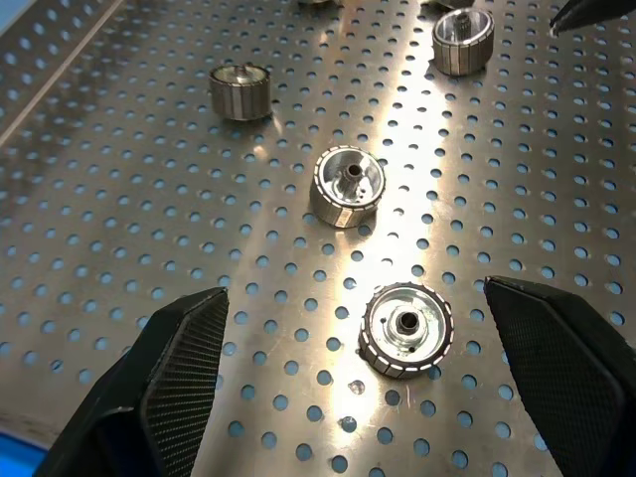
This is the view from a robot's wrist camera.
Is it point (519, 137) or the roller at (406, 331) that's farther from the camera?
point (519, 137)

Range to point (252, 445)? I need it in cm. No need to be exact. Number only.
17

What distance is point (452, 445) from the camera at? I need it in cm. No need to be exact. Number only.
17

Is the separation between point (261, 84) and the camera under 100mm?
No

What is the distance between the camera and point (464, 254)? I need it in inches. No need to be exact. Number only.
8

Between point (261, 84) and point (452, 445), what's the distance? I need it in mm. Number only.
227

